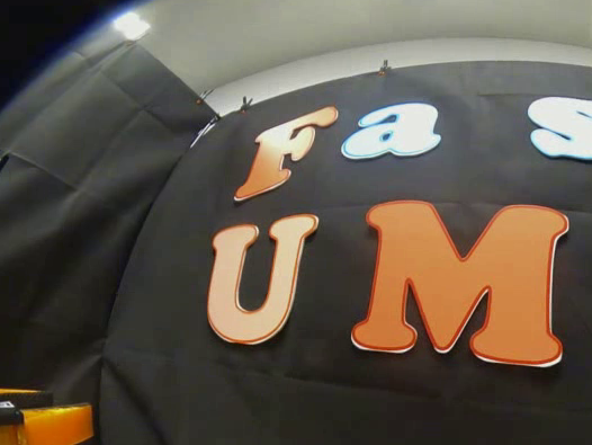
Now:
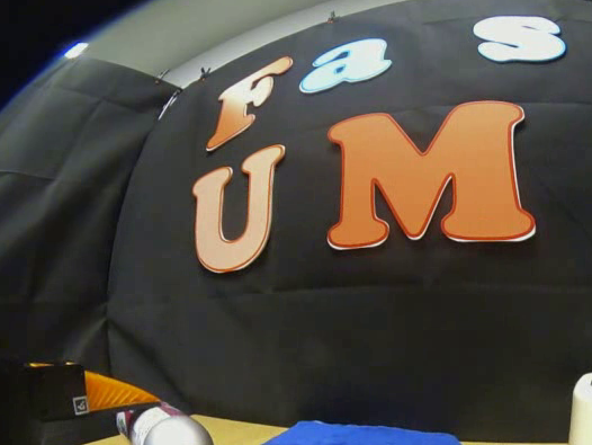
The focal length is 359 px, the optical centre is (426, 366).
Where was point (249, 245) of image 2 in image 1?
[266, 320]
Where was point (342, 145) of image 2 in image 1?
[380, 232]
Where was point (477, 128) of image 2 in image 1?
[521, 238]
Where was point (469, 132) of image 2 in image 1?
[512, 241]
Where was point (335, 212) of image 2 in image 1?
[363, 307]
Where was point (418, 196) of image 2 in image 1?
[451, 306]
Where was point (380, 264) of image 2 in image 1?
[402, 369]
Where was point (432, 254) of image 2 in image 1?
[456, 368]
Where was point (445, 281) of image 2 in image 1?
[464, 398]
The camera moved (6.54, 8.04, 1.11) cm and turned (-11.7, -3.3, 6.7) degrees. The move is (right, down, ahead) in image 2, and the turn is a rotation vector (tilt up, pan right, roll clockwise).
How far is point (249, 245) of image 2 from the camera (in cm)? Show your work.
Same point in image 1: (266, 320)
Lens distortion: too large to triangulate
Depth ≈ 65.6 cm
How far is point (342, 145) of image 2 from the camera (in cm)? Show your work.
Same point in image 1: (380, 232)
Lens distortion: too large to triangulate
Depth ≈ 56.1 cm
